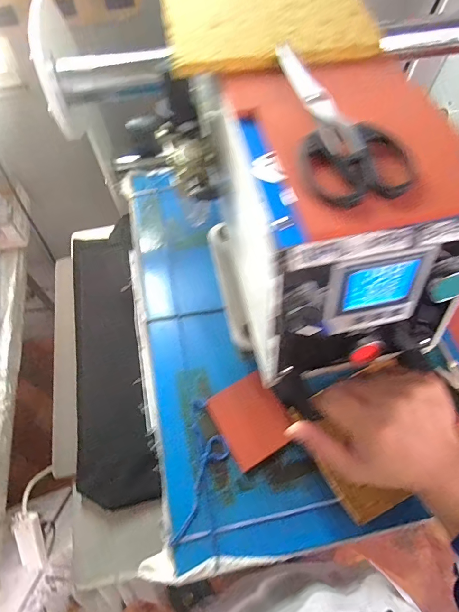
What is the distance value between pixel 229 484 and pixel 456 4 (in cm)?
94.2

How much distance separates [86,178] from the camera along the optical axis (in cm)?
112.9

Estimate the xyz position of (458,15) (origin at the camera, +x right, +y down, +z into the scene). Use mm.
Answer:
(447, -567, 705)

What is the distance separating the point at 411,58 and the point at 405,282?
0.793 meters

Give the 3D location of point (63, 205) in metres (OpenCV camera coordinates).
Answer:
(-0.518, -0.315, 1.128)

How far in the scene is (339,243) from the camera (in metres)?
0.224

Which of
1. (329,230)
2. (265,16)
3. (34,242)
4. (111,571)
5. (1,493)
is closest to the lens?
(329,230)

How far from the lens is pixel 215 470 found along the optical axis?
407mm

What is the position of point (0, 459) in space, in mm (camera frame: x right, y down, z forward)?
(-414, 278, 653)

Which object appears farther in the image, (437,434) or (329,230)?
(437,434)

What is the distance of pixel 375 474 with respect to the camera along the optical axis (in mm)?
288

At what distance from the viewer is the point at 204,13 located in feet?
1.063

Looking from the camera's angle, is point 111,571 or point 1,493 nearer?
point 111,571

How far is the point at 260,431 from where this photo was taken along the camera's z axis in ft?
1.378

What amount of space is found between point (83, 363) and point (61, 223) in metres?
0.724

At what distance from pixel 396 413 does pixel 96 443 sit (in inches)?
16.78

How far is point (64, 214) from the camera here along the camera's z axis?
1135mm

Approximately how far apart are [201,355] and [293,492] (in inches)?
7.60

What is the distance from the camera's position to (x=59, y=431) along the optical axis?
529mm

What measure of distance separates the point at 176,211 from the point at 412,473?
48.1 centimetres

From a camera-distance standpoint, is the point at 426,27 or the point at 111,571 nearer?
the point at 111,571

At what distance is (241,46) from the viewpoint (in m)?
0.301

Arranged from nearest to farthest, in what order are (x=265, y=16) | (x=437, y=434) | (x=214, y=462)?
1. (x=437, y=434)
2. (x=265, y=16)
3. (x=214, y=462)
